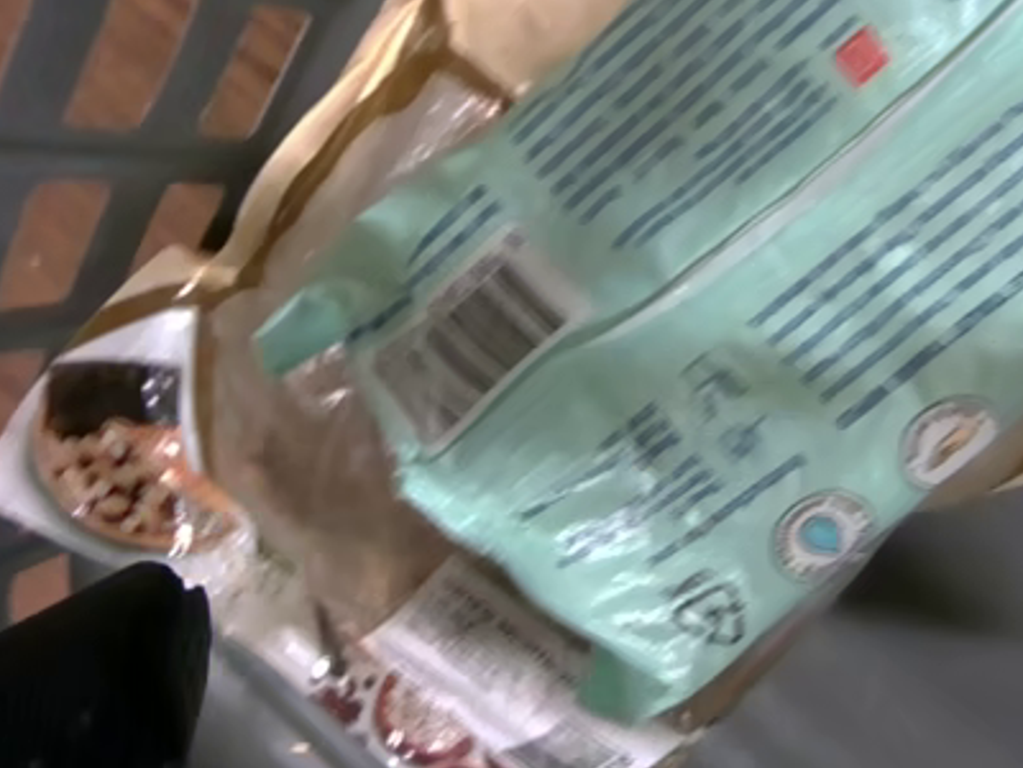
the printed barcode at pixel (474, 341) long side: 1 inch
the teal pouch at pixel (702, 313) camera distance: 4 inches
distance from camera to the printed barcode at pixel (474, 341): 4 inches
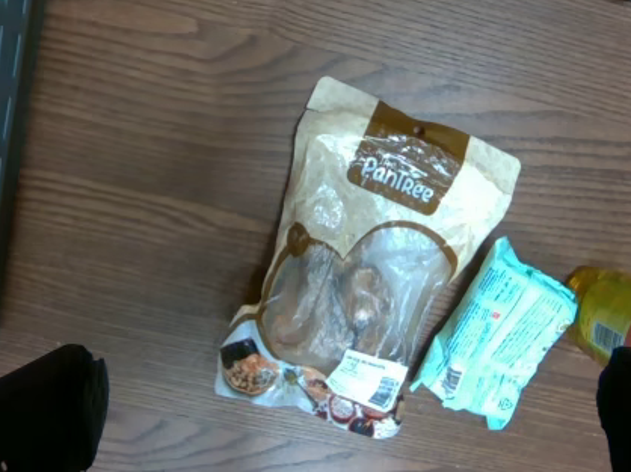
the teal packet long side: 5 inches
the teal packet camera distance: 13 inches
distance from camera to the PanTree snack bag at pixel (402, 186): 13 inches
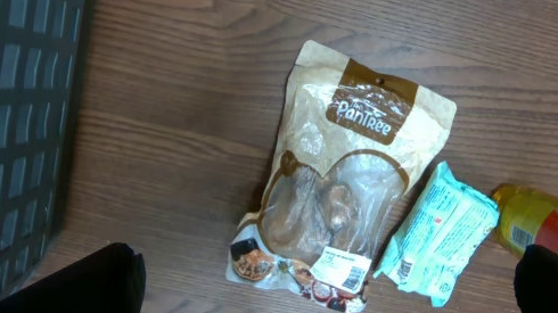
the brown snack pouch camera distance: 13 inches
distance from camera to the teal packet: 13 inches
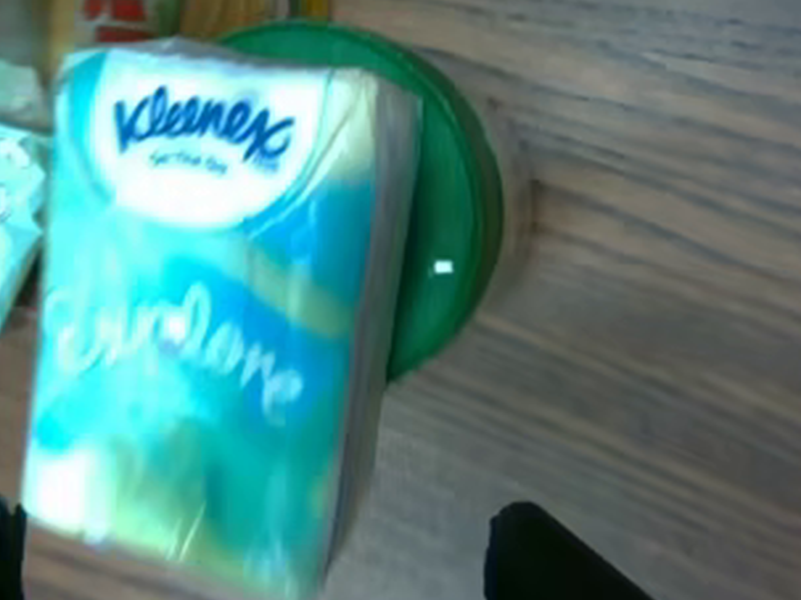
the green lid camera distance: 5 inches
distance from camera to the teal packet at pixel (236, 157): 5 inches
